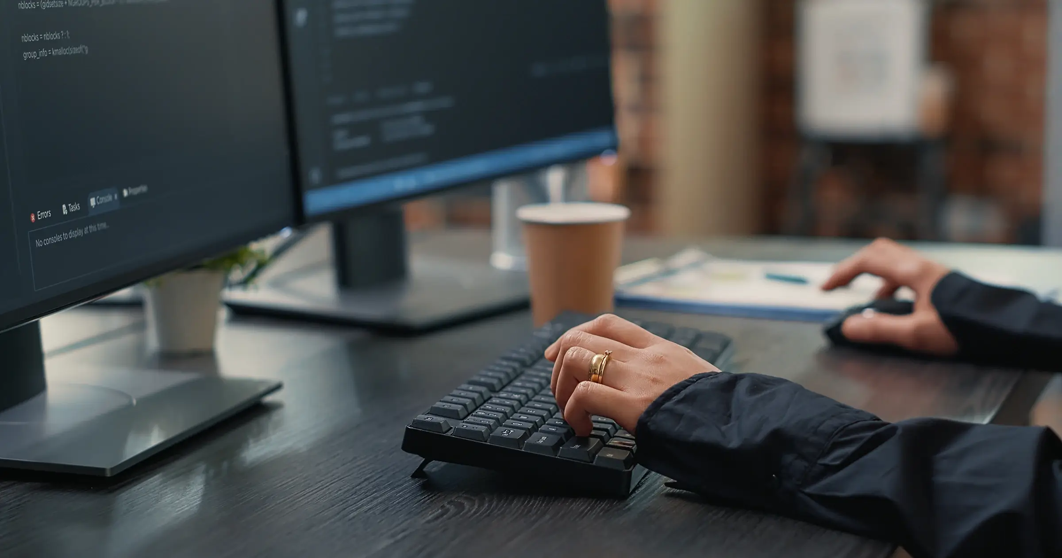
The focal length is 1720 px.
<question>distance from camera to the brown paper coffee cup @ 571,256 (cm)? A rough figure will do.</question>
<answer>Approximately 148 cm.</answer>
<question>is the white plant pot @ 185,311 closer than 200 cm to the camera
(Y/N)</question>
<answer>Y</answer>
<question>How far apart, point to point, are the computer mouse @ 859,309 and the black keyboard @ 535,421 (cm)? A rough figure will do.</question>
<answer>approx 41 cm</answer>
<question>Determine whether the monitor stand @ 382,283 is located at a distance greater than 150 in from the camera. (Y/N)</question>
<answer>N</answer>
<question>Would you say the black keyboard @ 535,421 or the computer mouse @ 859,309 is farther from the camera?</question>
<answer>I think the computer mouse.</answer>
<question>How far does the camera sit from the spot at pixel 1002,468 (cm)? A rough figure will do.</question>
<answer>About 111 cm from the camera.</answer>
